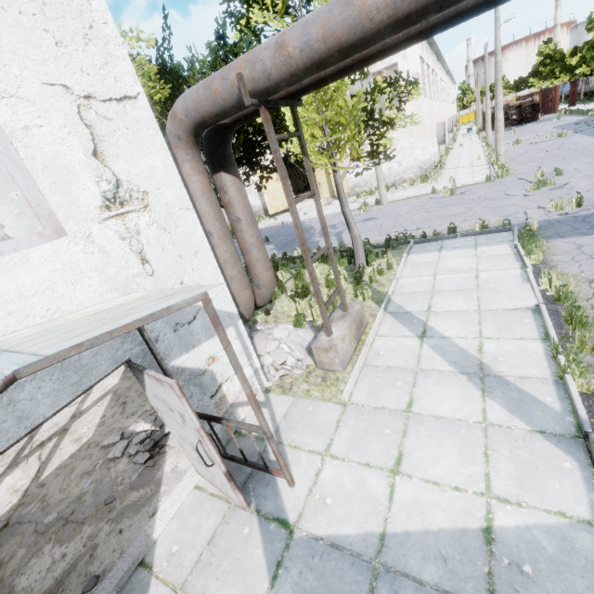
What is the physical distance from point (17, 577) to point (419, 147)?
26.7 metres

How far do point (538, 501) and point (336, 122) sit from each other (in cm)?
870

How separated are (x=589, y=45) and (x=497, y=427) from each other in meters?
55.4

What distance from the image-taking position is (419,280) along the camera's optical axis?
8.34m

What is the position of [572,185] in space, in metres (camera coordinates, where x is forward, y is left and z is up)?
(11.76, -10.89, 4.43)

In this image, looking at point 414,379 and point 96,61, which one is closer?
point 96,61

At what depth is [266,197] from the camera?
1077 inches

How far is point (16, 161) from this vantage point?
2959mm

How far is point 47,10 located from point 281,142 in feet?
21.0

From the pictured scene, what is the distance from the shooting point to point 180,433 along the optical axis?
3895 mm

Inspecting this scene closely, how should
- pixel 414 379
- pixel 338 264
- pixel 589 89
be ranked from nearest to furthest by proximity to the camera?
pixel 414 379, pixel 338 264, pixel 589 89

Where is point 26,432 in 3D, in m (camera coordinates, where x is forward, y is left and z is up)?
(2.90, 2.64, -1.33)

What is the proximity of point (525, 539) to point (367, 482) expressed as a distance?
5.32ft

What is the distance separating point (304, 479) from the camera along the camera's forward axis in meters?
4.11

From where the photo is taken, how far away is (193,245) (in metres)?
4.72

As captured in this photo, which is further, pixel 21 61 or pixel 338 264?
pixel 338 264

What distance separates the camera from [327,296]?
848 centimetres

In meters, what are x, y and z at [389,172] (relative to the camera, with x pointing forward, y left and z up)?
(23.75, -7.38, 9.98)

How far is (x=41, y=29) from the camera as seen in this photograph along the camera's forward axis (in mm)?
3154

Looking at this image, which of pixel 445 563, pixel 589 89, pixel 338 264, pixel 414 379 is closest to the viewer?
pixel 445 563

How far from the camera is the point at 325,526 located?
138 inches

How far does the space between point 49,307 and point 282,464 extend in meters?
3.26

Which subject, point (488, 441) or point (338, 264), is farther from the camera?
point (338, 264)
